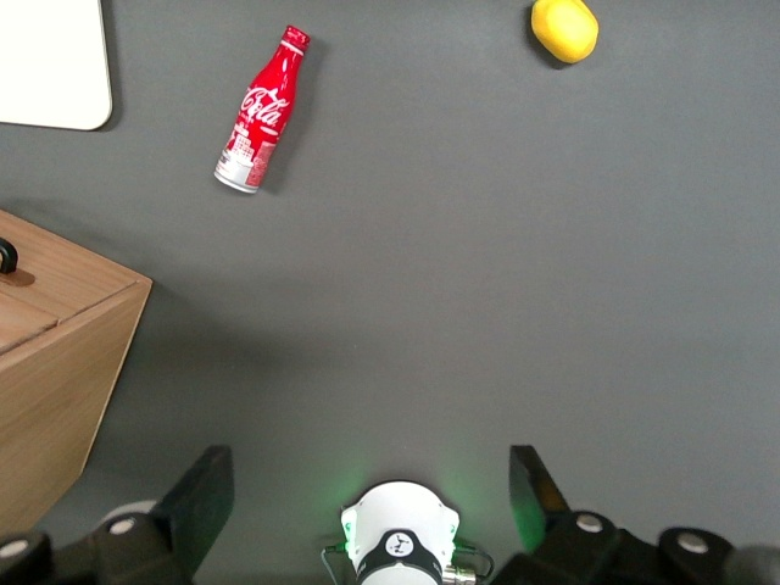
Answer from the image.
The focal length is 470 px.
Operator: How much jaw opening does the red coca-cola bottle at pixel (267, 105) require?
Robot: 2.0 inches
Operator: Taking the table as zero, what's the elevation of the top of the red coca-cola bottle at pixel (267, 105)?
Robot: 2.0 inches
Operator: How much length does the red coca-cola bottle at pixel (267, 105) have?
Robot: 7.3 inches
